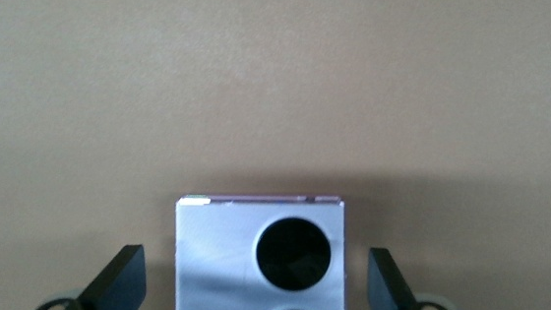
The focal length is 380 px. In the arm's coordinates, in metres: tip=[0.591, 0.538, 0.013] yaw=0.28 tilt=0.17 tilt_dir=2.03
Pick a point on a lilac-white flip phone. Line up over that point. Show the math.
Lilac-white flip phone: pixel (214, 276)
Spot straight below the gripper: (259, 257)
Gap right in the picture ≈ -0.017 m
Gap up in the picture ≈ -0.004 m
Picture right, in the arm's axes = (cos(yaw), sin(yaw)) = (cos(0.28), sin(0.28)) = (0.961, 0.276)
Picture up, in the arm's axes = (-sin(yaw), cos(yaw)) = (-0.276, 0.961)
Move = gap right × picture right + gap up × picture up = -0.017 × (0.961, 0.276) + (-0.004) × (-0.276, 0.961) = (-0.015, -0.009) m
Target = tip + move = (0.591, 0.538) + (-0.015, -0.009) = (0.576, 0.529) m
Distance to move = √((-0.015)² + (-0.009)²) = 0.017 m
Lined up already (within 0.02 m)? 0.017 < 0.02, so yes
